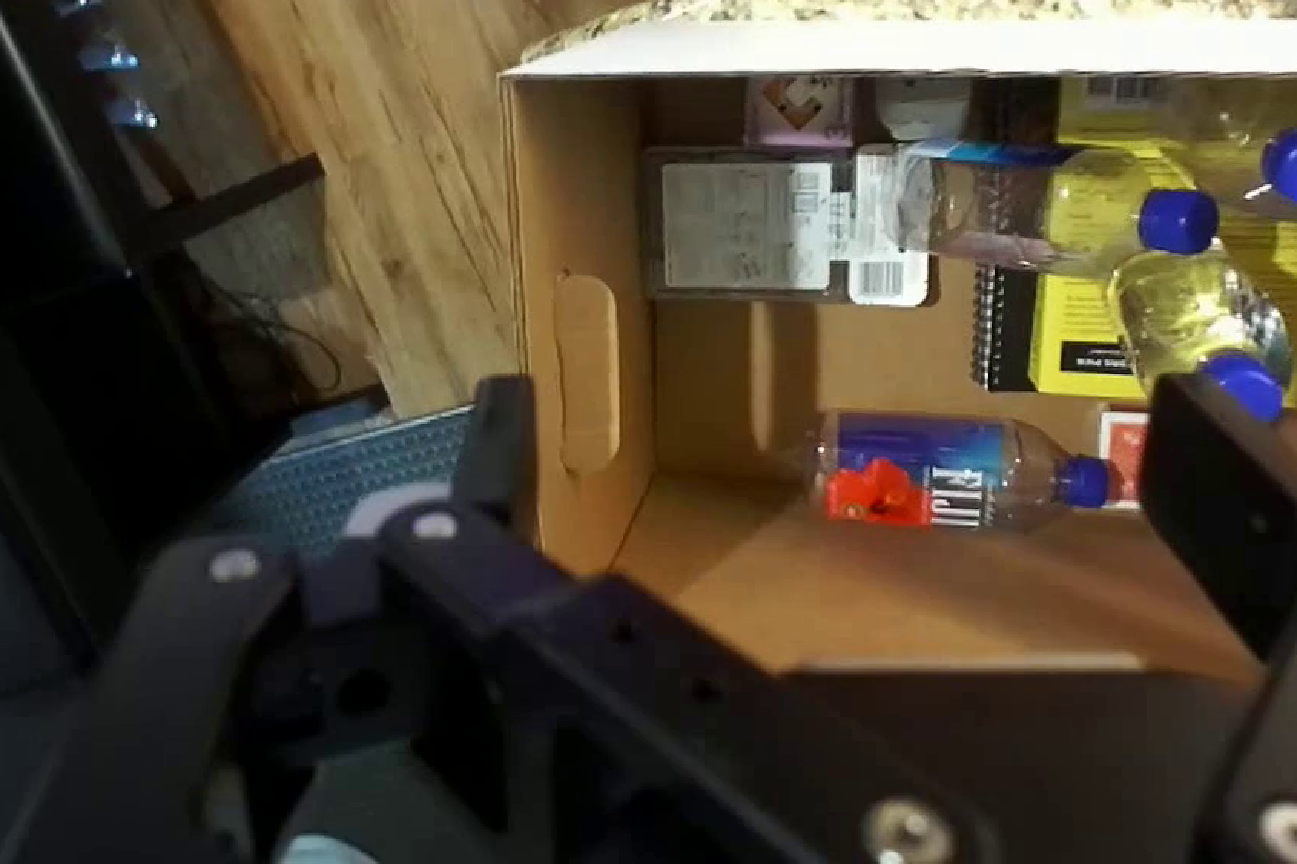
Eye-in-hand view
Someone wants to drag the labelled bottle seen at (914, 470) to the box seen at (682, 385). Do they drag it right or left in the picture?
(A) right
(B) left
Answer: B
Given a maximum jaw aperture of 5 centimeters, is the labelled bottle too wide to be grasped between the jaws?
(A) No
(B) Yes
Answer: B
